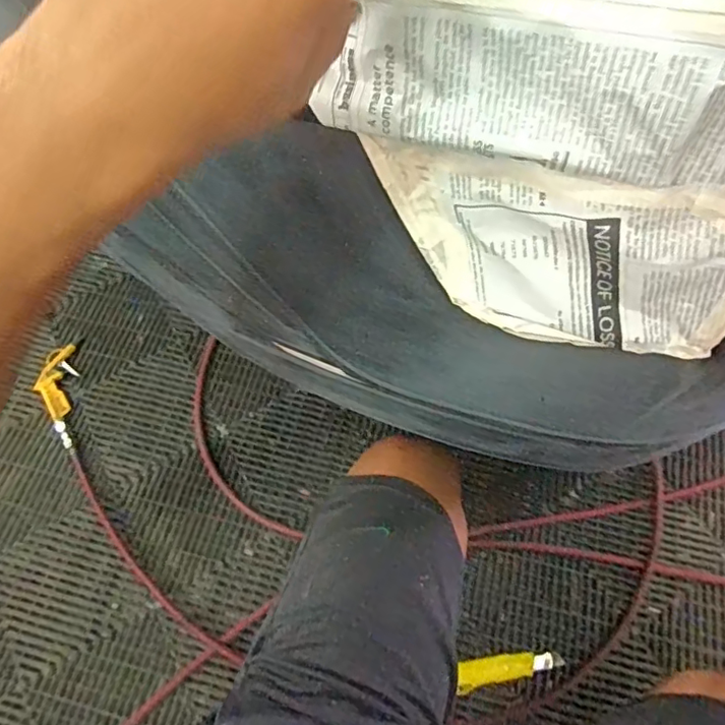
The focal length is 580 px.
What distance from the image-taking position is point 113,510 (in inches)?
38.83

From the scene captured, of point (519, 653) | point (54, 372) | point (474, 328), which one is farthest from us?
point (54, 372)

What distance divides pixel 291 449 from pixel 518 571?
1.369 ft

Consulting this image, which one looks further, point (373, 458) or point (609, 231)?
point (373, 458)

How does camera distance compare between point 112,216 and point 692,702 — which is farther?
point 692,702

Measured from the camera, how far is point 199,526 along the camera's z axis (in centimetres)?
98.7

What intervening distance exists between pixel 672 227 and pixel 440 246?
0.145 meters

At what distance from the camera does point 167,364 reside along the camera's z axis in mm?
1114

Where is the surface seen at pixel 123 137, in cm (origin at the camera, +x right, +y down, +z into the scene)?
(-7.6, -7.2, 18.2)

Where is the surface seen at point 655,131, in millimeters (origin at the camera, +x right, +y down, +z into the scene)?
(134, -106, 254)

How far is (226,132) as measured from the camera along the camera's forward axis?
0.684 feet

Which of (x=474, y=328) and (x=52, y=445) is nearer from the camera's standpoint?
(x=474, y=328)

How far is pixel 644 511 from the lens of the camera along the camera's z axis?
0.957 metres

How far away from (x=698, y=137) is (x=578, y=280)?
0.420 feet

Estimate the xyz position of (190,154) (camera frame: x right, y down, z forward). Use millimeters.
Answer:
(-61, -75, 203)

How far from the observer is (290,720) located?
0.557m

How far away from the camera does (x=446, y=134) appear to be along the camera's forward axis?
0.967 feet

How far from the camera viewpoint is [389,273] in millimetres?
432

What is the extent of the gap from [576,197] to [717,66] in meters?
0.100

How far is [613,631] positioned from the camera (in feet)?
2.958

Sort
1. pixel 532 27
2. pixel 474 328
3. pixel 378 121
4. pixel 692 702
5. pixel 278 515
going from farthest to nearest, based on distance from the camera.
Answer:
pixel 278 515
pixel 692 702
pixel 474 328
pixel 378 121
pixel 532 27

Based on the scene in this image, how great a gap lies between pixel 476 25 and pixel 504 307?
0.671ft

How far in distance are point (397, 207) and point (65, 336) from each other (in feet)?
3.135
